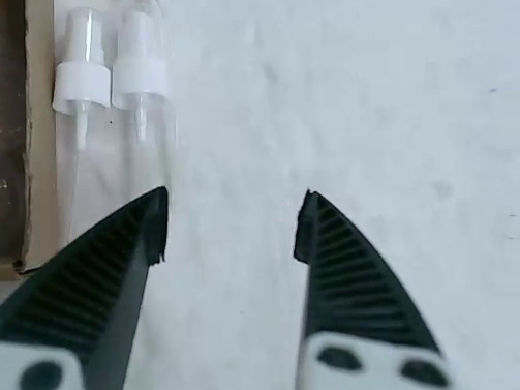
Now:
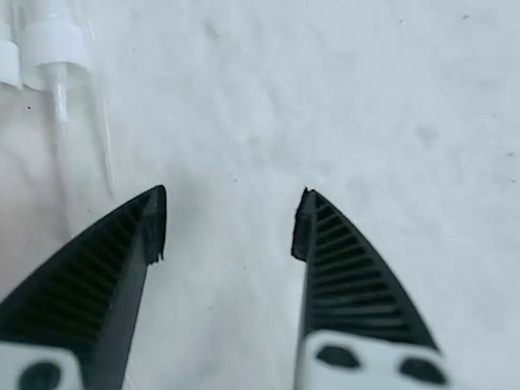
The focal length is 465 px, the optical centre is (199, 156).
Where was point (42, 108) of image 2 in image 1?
[122, 122]
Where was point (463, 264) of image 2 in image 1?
[455, 300]
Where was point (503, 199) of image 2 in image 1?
[498, 251]
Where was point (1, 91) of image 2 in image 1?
[92, 108]
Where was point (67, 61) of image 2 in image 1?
[149, 91]
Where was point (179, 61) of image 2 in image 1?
[239, 97]
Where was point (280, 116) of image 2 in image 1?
[319, 155]
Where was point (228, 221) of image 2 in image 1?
[264, 239]
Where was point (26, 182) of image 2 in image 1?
[101, 184]
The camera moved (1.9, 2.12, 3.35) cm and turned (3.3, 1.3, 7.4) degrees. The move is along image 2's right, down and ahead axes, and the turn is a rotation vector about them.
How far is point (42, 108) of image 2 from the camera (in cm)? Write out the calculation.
In image 1: (122, 122)
Lens distortion: small
Corrected for the turn = (122, 122) rotated by (-3.3, -1.3, -7.4) degrees = (109, 160)
Parallax in x = 109 - 42 = 67 px
Pixels from centre = 109 - 199 = -90 px
Depth = (focal length × move right - pixels from centre × move ahead) / parallax = (465 × 1.9 - (-90) × 3.35) / 67 = (883.5 - (-301.5)) / 67 = 1185 / 67 = 17.7 cm
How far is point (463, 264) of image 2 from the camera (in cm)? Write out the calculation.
In image 1: (455, 300)
Lens distortion: small
Corrected for the turn = (455, 300) rotated by (-3.3, -1.3, -7.4) degrees = (464, 294)
Parallax in y = 294 - 264 = 30 px
Pixels from centre = 294 - 156 = 138 px
Depth = (focal length × move down - pixels from centre × move ahead) / parallax = (465 × 2.12 - 138 × 3.35) / 30 = (985.8 - 462.3) / 30 = 523.5 / 30 = 17.4 cm
